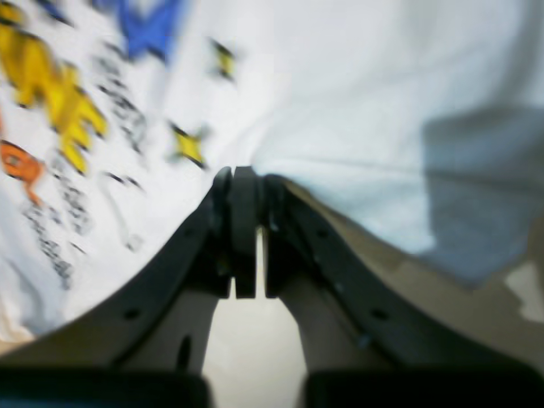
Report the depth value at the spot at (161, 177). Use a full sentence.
The spot at (161, 177) appears at a camera distance of 19.0 cm.
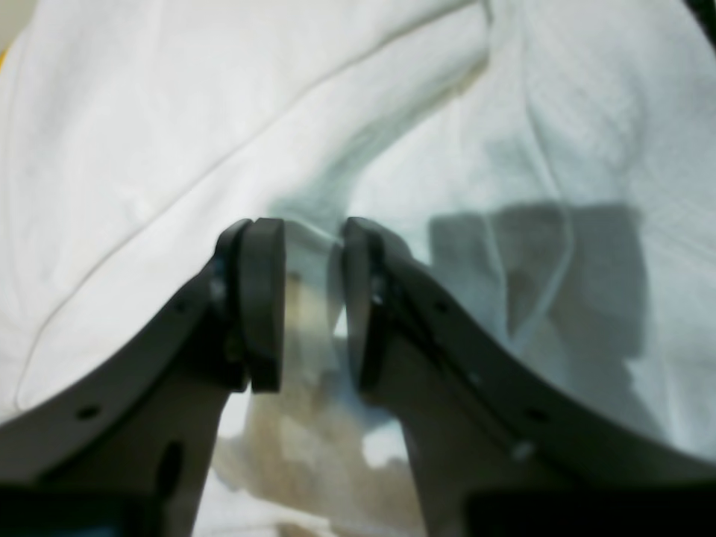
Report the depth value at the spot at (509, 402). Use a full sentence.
The spot at (509, 402) appears at a camera distance of 6.0 cm.
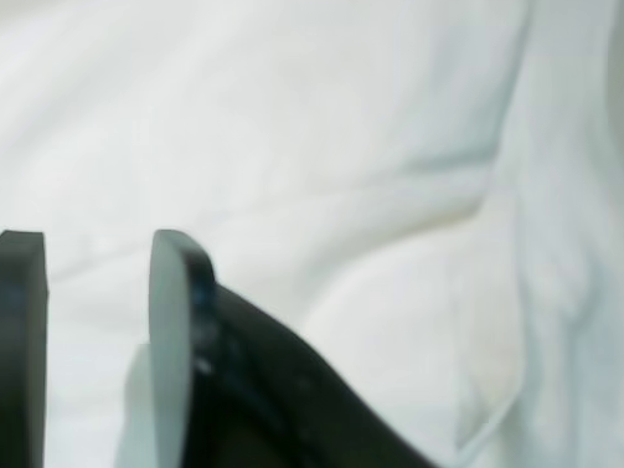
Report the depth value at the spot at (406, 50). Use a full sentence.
The spot at (406, 50) appears at a camera distance of 21.1 cm.
